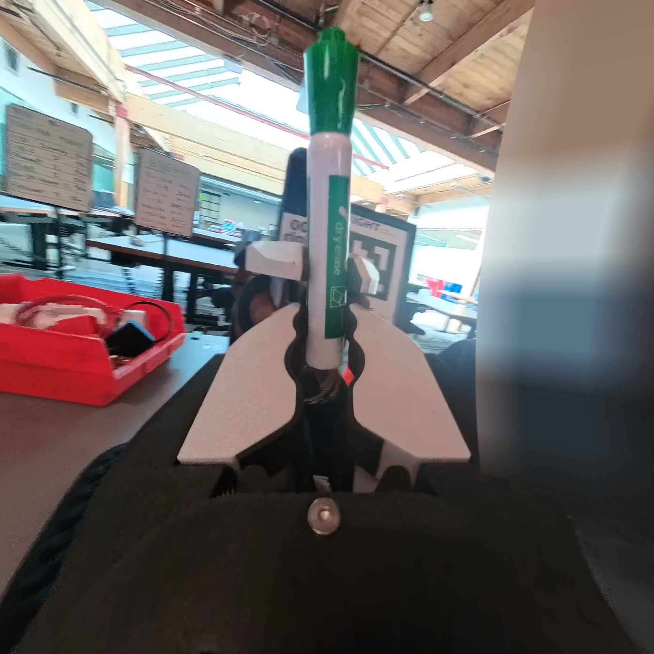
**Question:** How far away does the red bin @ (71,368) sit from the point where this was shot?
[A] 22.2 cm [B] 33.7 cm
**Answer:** [B] 33.7 cm

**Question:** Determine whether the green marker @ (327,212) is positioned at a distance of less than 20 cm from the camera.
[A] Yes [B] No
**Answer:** [A] Yes

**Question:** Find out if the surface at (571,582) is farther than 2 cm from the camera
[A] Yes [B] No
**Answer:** [A] Yes

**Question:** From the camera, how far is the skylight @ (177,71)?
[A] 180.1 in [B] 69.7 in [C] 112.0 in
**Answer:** [A] 180.1 in

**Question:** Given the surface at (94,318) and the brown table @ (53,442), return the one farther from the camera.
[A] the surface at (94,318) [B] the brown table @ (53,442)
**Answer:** [A] the surface at (94,318)

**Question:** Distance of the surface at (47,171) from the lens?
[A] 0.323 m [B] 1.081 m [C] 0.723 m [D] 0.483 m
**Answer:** [B] 1.081 m

